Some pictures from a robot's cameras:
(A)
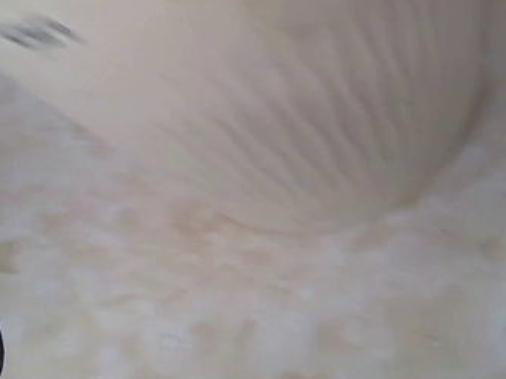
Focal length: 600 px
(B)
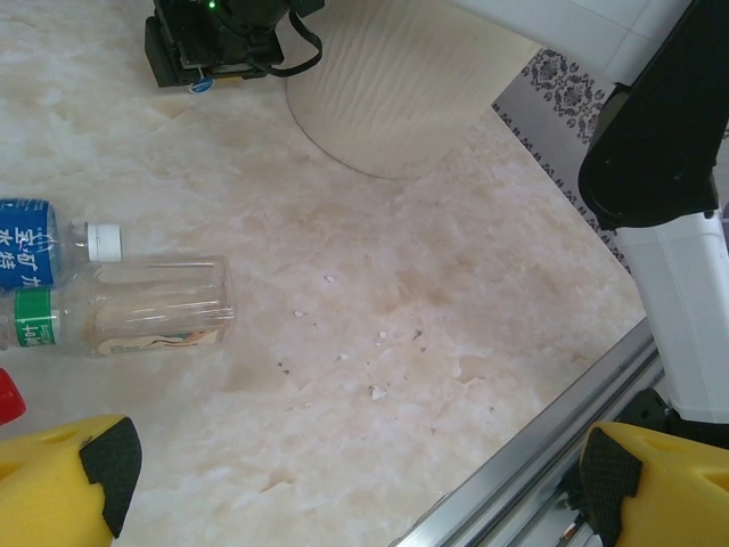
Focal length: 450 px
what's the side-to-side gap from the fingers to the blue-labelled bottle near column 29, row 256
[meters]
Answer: Left: 0.211 meters.
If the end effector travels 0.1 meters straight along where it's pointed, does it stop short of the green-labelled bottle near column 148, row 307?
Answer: Yes.
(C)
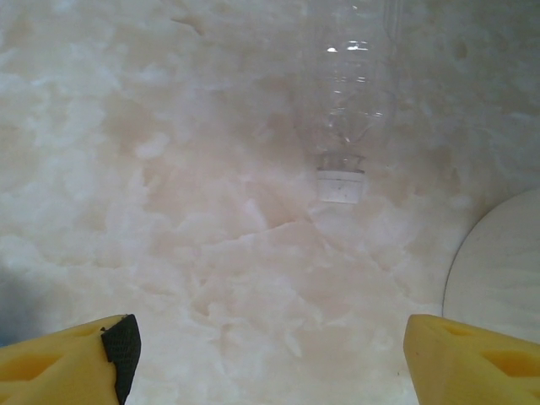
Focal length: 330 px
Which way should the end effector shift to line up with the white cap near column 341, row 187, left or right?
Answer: Right.
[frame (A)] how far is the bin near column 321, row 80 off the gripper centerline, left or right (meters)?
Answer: Right: 0.011 meters.
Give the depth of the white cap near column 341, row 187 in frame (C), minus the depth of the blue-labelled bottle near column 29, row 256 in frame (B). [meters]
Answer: -0.065 meters.
